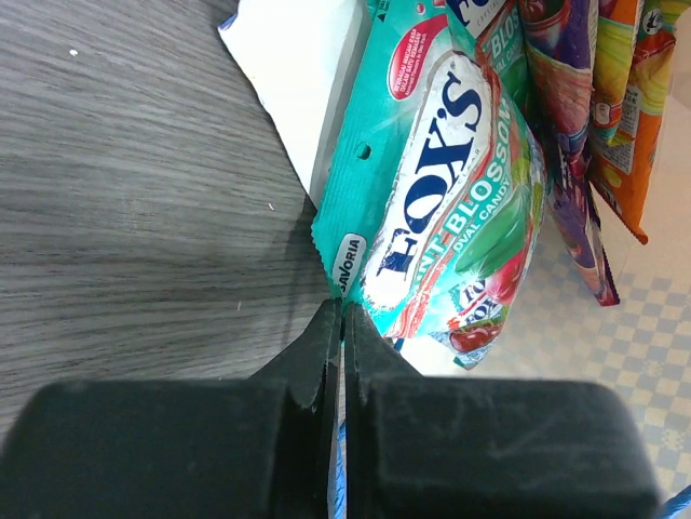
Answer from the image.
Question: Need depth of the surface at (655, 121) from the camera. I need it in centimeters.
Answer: 22.9

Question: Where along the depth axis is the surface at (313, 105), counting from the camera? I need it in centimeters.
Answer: 14.6

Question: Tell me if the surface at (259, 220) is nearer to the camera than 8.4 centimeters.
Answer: No.

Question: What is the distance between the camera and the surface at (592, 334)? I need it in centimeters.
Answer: 32.1

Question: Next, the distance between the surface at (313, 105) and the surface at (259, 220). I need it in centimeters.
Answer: 4.4

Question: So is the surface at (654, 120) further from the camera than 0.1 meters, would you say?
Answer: Yes.

